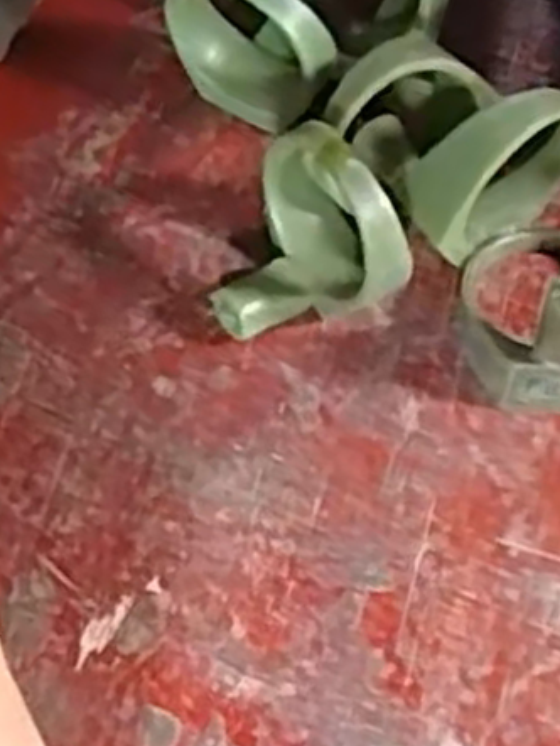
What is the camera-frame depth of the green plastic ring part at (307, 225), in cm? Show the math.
Opposite edges: (318, 121), (318, 315)
Physical span across the line of sight ≈ 2.7 cm
Apparent span = 315 - 121 = 194 px
Focal length ≈ 1220 px
Depth = focal length * physical span / apparent span = 1220 * 2.7 / 194 = 17.0 cm
